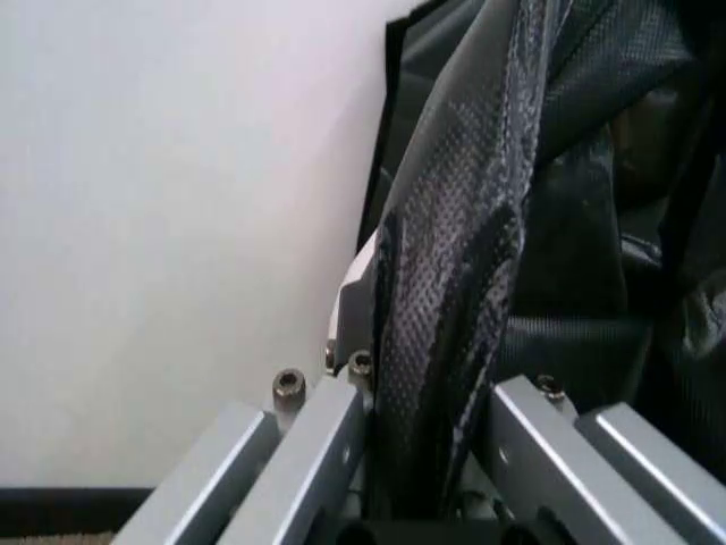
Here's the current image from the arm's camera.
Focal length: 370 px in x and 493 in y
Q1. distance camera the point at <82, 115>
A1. Roughly 28.5 centimetres

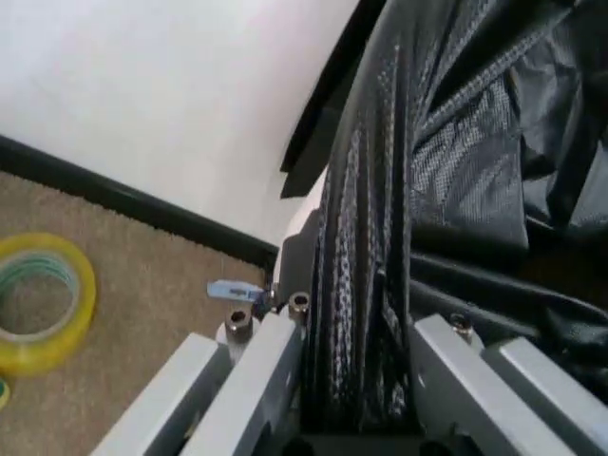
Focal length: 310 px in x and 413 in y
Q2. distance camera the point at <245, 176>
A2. Roughly 44.9 centimetres

